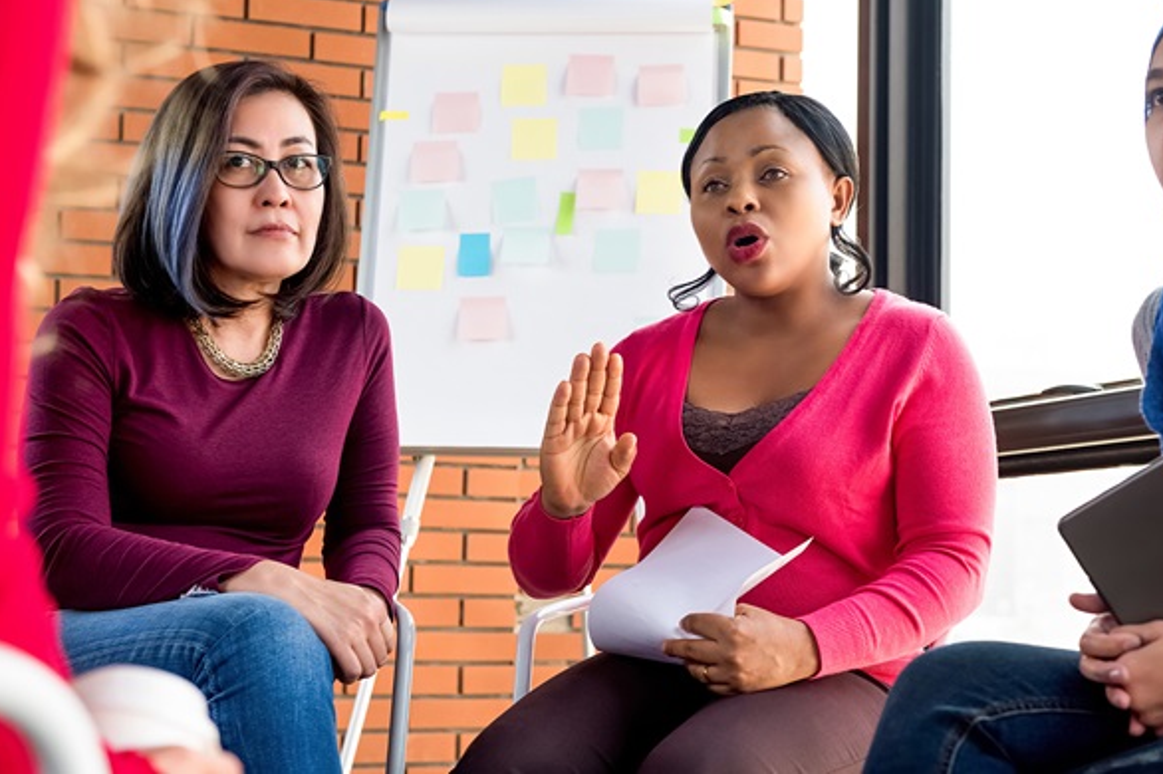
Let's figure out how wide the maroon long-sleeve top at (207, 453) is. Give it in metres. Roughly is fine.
0.5
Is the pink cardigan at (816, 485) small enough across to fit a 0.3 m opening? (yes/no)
no
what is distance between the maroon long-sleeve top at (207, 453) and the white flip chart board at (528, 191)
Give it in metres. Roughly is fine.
1.0
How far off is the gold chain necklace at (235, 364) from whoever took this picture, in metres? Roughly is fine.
2.8
